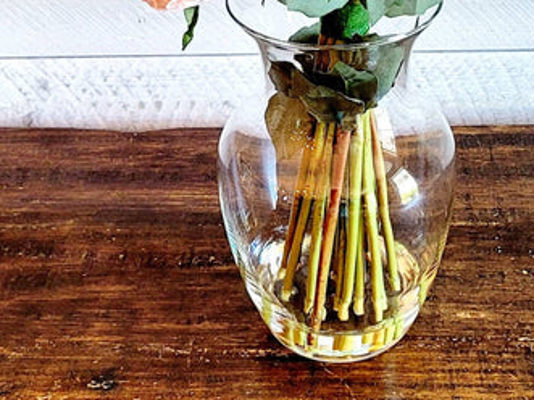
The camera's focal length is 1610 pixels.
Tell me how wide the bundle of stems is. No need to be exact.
65 mm
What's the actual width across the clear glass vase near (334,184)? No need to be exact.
149 mm
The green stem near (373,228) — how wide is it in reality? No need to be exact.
6 mm
